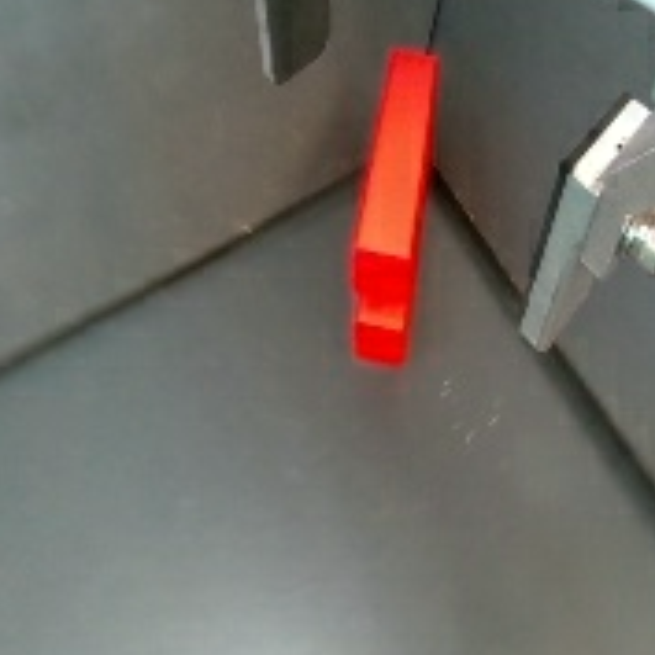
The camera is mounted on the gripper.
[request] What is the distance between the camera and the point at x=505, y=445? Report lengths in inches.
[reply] 10.3 inches
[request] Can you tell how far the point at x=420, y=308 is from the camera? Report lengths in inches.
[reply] 11.6 inches
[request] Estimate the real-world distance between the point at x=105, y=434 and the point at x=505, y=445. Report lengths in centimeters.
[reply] 18.3 centimeters
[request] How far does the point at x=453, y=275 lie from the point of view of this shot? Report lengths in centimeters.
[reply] 30.3 centimeters
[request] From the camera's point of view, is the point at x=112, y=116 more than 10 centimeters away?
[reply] yes
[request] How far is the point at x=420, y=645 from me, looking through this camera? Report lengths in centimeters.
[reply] 22.9 centimeters
